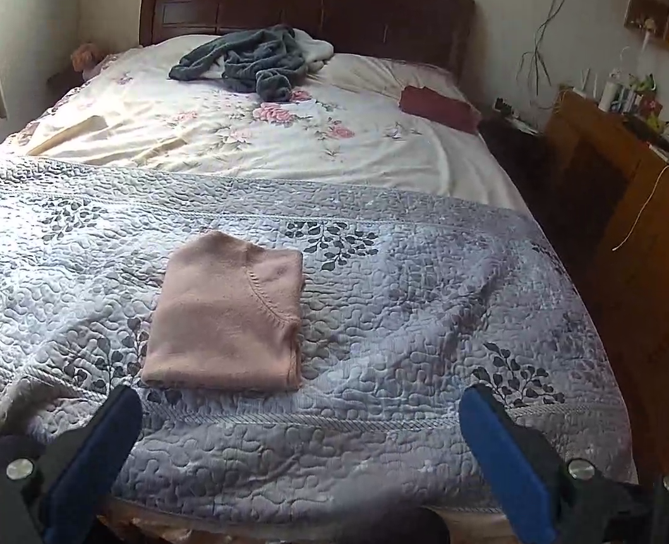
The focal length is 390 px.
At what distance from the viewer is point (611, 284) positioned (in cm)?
155.6

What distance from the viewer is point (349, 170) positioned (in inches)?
40.84

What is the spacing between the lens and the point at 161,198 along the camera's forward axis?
836mm

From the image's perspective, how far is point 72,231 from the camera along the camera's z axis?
678 millimetres

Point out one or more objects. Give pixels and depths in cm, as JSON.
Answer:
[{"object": "dark grey garment", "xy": [249, 58], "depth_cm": 141.5}, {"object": "pink knitted garment", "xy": [230, 314], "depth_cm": 54.1}, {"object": "wooden headboard", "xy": [300, 4], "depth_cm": 167.6}, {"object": "grey-blue quilted bedspread", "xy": [426, 311], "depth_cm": 66.7}]

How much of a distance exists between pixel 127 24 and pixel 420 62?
1719 millimetres

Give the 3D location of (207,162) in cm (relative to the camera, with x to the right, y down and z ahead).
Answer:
(-34.2, -30.2, 98.7)

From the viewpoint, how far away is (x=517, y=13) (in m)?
1.717

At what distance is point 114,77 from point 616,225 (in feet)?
7.970

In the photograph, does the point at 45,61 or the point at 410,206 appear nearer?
the point at 410,206

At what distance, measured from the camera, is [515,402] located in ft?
1.771

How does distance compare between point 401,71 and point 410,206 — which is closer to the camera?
point 410,206

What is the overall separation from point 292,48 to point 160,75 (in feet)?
1.998

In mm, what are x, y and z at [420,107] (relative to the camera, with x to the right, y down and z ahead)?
(368, -683, 1492)

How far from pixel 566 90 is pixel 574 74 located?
0.175 m

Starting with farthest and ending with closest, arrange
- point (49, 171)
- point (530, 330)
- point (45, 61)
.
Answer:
point (45, 61)
point (49, 171)
point (530, 330)

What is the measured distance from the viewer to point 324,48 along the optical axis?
1634 millimetres

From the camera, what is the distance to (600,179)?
1699 mm
